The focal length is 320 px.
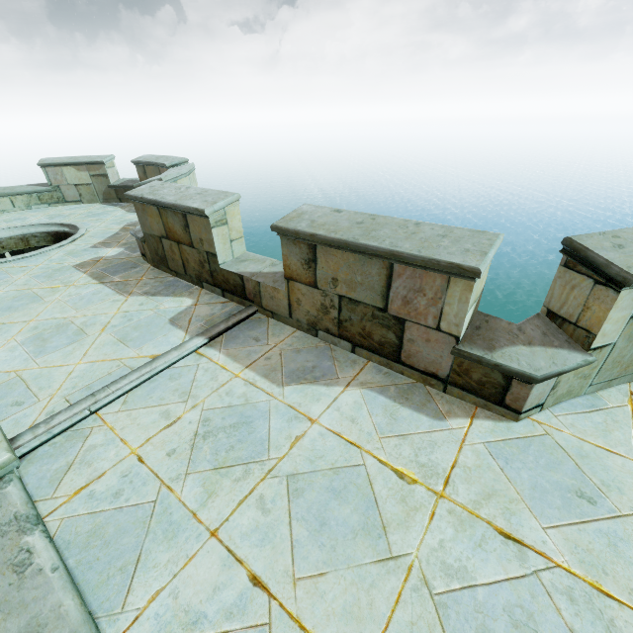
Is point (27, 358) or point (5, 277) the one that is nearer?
point (27, 358)

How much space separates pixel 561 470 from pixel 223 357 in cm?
356

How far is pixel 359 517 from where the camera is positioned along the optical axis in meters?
2.36

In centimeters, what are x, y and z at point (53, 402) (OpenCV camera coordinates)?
(-286, 93, 344)

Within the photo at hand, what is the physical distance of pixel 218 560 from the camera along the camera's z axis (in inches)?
85.0

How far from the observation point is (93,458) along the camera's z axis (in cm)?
285

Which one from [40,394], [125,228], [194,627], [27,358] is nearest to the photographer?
[194,627]

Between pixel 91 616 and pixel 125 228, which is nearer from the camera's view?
pixel 91 616

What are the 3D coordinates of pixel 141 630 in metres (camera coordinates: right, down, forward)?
(-1.03, 1.86, 1.88)

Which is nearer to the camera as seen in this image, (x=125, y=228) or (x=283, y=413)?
(x=283, y=413)

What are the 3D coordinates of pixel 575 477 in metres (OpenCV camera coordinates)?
(2.10, 1.30, 2.57)

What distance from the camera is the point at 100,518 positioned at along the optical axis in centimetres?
241

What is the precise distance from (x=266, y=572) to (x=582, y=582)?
2.01m

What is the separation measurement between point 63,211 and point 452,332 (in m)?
13.3

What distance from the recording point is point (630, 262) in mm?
2537

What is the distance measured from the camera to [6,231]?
364 inches

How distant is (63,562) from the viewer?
2.15m

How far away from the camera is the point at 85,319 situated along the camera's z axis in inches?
191

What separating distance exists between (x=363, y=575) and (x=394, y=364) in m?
2.02

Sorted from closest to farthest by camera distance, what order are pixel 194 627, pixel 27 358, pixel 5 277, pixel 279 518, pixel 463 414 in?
pixel 194 627 → pixel 279 518 → pixel 463 414 → pixel 27 358 → pixel 5 277

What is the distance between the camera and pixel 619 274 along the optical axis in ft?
8.14

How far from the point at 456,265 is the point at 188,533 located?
9.56ft

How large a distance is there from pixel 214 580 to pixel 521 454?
2597mm
